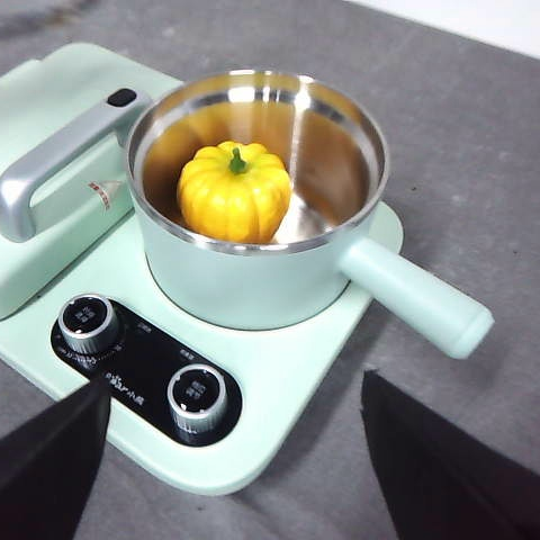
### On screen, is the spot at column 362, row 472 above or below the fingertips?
below

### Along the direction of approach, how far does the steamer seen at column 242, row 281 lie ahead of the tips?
approximately 16 centimetres

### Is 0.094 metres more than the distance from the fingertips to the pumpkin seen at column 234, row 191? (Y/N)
N

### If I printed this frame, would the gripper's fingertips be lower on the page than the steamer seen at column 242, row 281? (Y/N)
Y

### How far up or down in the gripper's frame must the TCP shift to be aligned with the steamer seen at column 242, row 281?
4 centimetres down

